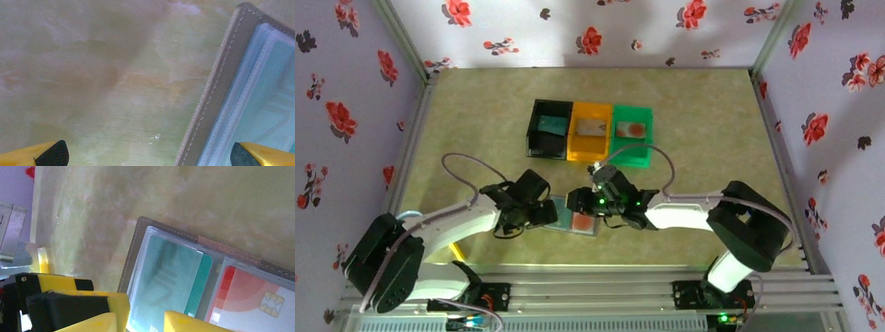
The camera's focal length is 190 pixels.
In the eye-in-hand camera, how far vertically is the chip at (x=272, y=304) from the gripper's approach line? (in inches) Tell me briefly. Looks like 0.1 inches up.
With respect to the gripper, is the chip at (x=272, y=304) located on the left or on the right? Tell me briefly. right
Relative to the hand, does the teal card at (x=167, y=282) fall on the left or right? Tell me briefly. Right, as far as I can tell.
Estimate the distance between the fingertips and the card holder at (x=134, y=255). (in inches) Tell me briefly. About 4.2 inches straight-line.
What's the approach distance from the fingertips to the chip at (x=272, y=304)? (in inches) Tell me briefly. 0.3 inches.
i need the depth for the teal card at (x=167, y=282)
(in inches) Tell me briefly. I'd estimate 6.0 inches.
